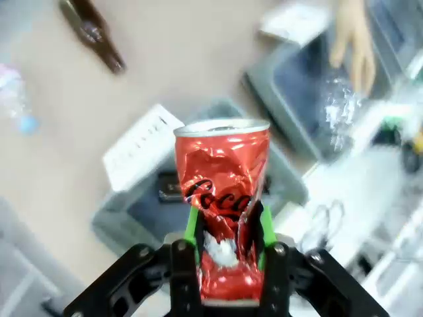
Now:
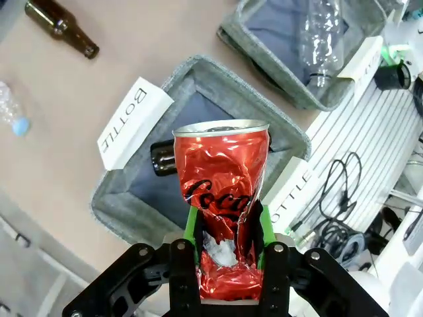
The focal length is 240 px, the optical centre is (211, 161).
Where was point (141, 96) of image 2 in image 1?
[159, 125]
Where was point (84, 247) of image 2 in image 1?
[69, 258]
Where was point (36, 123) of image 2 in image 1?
[43, 124]
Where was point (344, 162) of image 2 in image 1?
[328, 207]
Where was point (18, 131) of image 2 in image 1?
[23, 129]
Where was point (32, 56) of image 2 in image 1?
[53, 54]
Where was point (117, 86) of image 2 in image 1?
[134, 107]
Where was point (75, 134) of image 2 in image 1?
[82, 145]
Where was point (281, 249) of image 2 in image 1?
on the gripper
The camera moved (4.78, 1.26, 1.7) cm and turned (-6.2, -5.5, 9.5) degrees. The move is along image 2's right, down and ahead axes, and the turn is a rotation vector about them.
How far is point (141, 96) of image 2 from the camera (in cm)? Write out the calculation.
Match in image 1: (159, 125)
Lens distortion: too large to triangulate
Depth by eye ≈ 32.7 cm
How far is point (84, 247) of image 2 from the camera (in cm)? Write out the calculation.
Match in image 1: (69, 258)
Lens distortion: too large to triangulate
Depth by eye ≈ 41.3 cm
